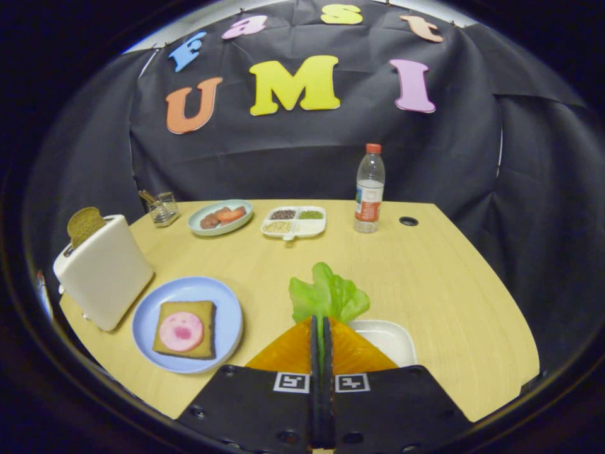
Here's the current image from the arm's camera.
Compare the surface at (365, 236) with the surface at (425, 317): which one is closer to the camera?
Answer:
The surface at (425, 317), I think.
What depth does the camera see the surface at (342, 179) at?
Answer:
Close to 30.1 inches.
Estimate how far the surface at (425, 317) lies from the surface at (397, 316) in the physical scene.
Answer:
1.9 inches
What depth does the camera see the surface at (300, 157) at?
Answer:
That's 29.3 inches.
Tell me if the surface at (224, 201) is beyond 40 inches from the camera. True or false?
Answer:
False.
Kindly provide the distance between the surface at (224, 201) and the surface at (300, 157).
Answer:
The distance is about 13.4 inches.
